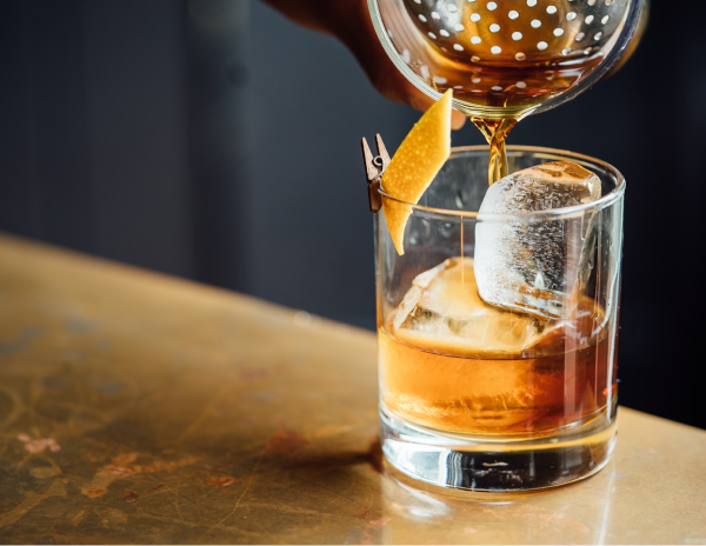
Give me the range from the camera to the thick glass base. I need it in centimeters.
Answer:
about 46.0 cm
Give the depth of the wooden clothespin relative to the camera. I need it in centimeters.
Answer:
about 47.8 cm
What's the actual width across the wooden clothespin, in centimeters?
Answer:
about 0.7 cm
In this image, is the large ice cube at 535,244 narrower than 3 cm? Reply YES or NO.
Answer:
NO
